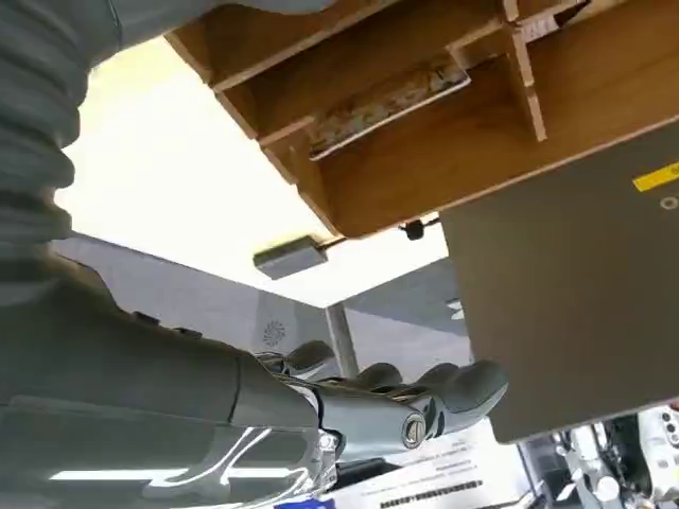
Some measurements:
**Question:** Of pixel (553, 391) and pixel (273, 247), which one is farther from the camera?
**Answer:** Pixel (273, 247)

**Question:** Of pixel (529, 409) and pixel (515, 291), which one is farther from the camera?
**Answer:** Pixel (515, 291)

**Question:** Of pixel (192, 106) and pixel (309, 71), which one is farther from the camera?
**Answer:** Pixel (192, 106)

**Question:** Compute the depth of pixel (274, 274) in camera coordinates. Measure in mm.
**Answer:** 523 mm

